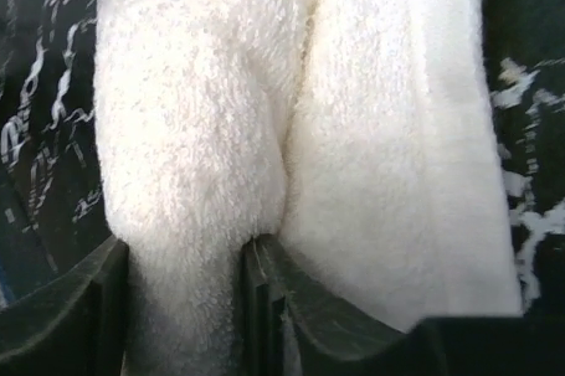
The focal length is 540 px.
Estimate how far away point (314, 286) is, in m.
0.101
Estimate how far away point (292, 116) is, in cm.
14.0
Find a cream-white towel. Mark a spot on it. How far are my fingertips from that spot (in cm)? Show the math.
Where the fingertips would meet: at (188, 242), depth ≈ 14.9 cm
Cream-white towel: at (296, 118), depth ≈ 13.9 cm
Forward = object depth − fingertip depth = 13.9 − 14.9 = -1.0 cm
Right of the fingertips ≈ 2.8 cm
Down from the fingertips ≈ -3.3 cm
Total distance = √(forward² + right² + down²) = √((-1.0)² + 2.8² + (-3.3)²) = 4.4 cm
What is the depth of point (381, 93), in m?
0.127
